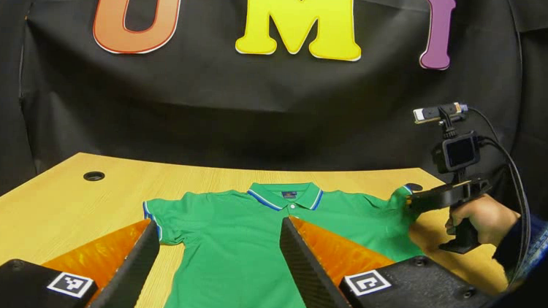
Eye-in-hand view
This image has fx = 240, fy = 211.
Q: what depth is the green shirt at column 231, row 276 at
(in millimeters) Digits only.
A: 281
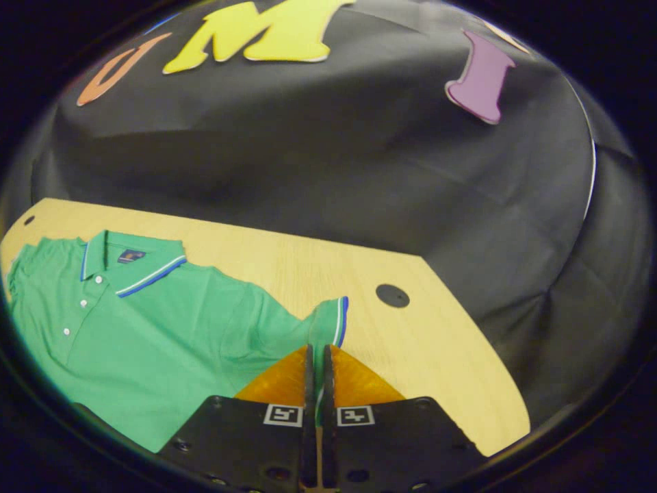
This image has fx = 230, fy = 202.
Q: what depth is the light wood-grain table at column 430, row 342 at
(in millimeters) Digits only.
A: 228
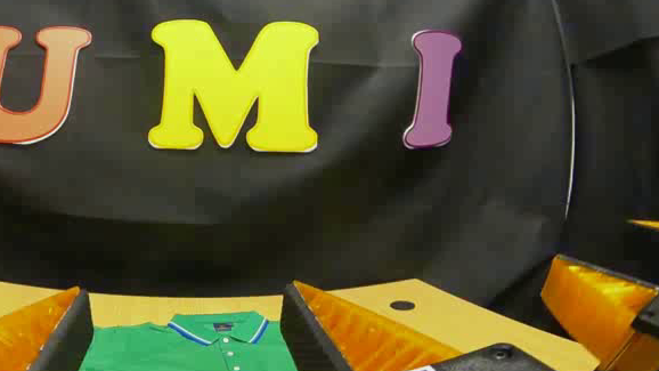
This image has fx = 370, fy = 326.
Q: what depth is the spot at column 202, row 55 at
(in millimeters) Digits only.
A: 616
